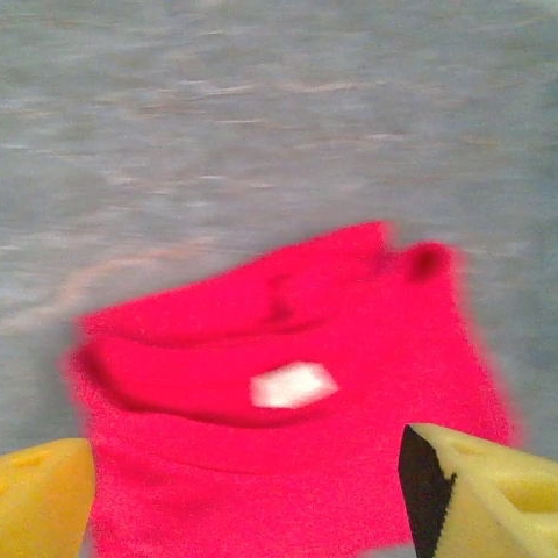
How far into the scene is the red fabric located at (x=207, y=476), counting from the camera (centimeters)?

The distance from the camera to the red fabric located at (x=207, y=476) is 22.2 cm.

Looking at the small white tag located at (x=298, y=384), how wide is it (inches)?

A gripper closing on the small white tag located at (x=298, y=384) needs an opening of about 0.9 in.

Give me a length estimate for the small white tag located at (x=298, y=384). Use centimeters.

The object referred to as the small white tag located at (x=298, y=384) is roughly 4.2 cm long.

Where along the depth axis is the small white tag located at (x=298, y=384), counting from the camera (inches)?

The range from the camera to the small white tag located at (x=298, y=384) is 9.4 in.

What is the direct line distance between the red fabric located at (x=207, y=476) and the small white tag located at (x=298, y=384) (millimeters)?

The distance from the red fabric located at (x=207, y=476) to the small white tag located at (x=298, y=384) is 64 mm.

